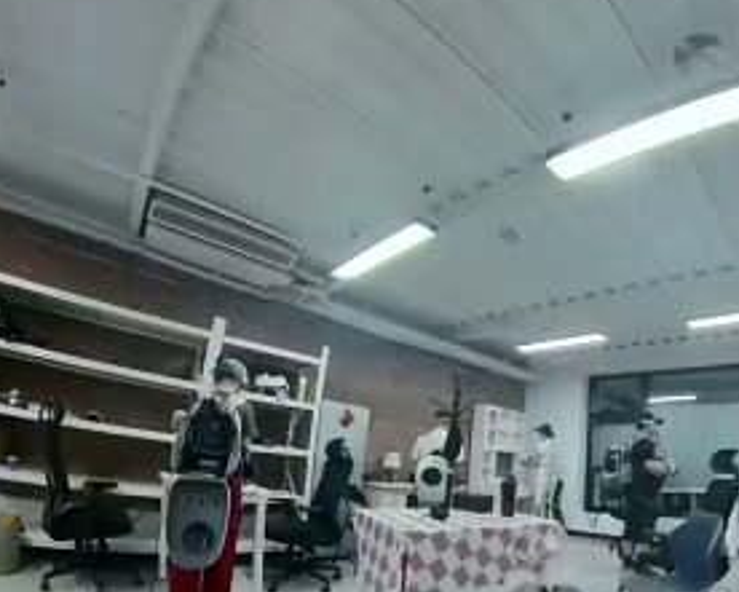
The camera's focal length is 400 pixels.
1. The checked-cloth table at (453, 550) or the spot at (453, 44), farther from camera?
The spot at (453, 44).
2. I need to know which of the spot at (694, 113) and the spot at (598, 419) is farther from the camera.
The spot at (598, 419).
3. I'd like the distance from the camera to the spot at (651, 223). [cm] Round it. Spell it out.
Two hundred fifty centimetres.
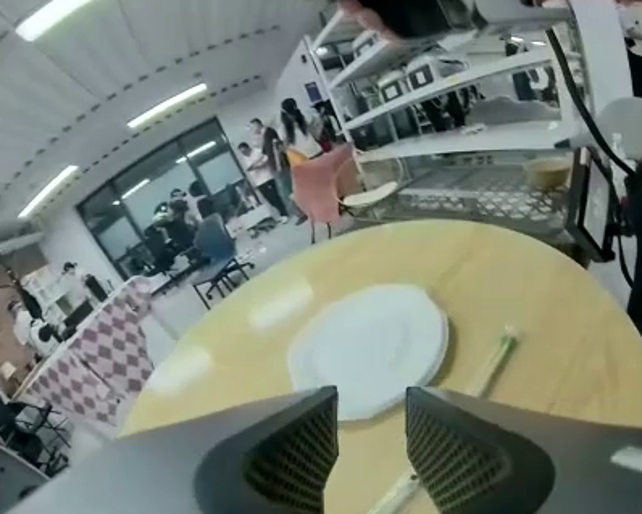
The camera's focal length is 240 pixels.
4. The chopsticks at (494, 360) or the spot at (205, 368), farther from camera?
The spot at (205, 368).
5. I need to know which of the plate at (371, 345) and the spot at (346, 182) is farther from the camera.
The spot at (346, 182).
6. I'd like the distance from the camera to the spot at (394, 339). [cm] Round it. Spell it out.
Twenty centimetres.
